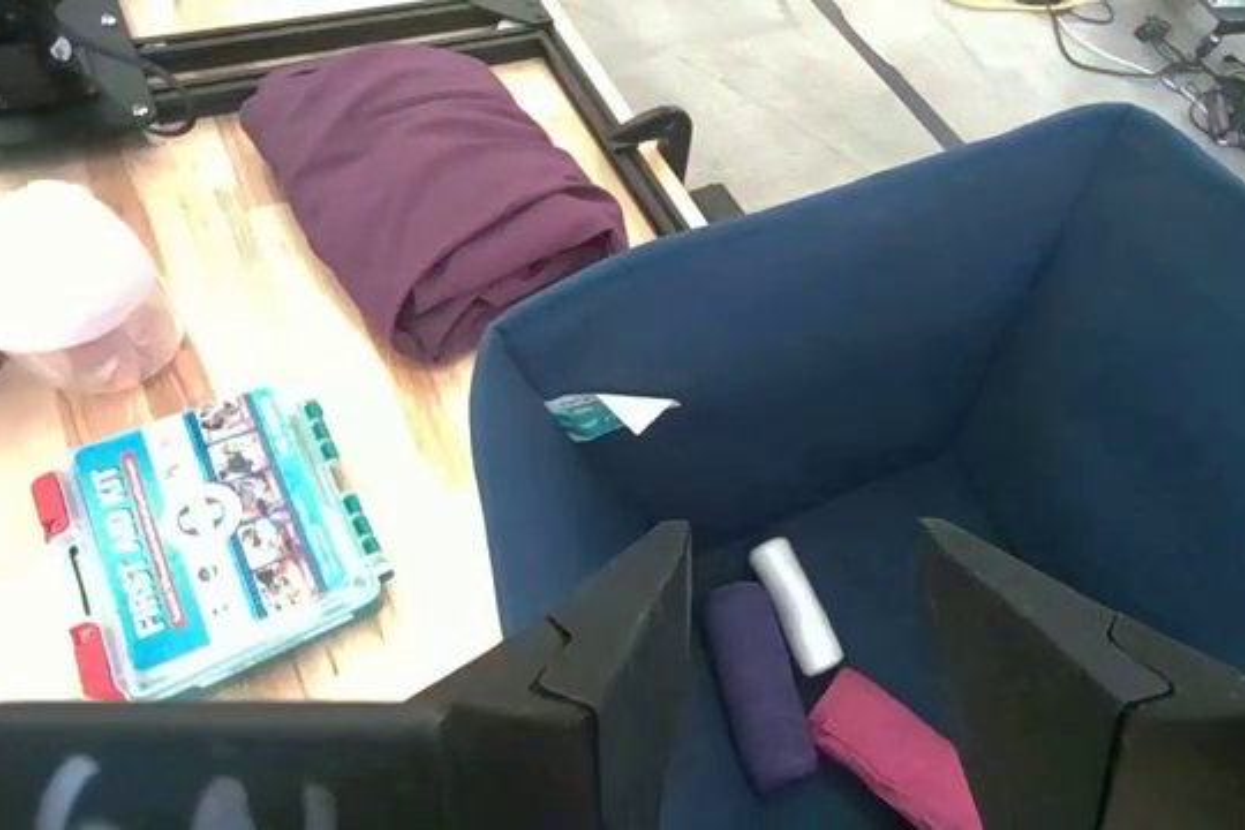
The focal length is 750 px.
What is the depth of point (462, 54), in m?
0.615
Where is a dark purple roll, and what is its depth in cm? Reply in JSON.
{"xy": [752, 678], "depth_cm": 40.2}
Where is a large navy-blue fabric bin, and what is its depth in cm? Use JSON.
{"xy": [1075, 300], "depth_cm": 33.1}
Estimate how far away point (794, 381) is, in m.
0.333
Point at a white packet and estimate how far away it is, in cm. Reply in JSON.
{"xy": [612, 413], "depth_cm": 29.6}
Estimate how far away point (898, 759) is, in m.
0.388
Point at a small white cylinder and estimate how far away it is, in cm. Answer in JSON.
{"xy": [791, 605], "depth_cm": 42.7}
